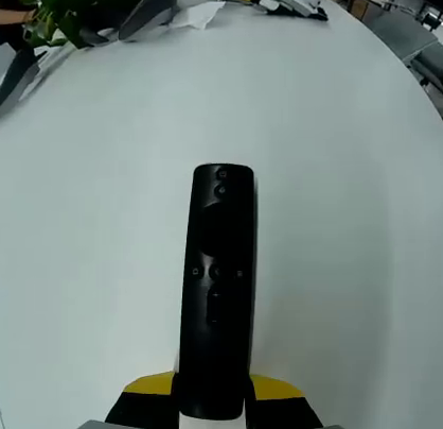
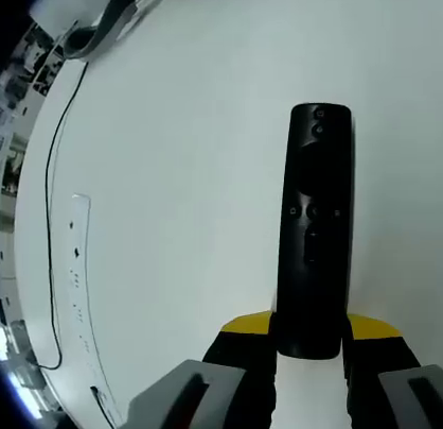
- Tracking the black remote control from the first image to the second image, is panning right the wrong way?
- no
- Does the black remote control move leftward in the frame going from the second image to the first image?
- yes
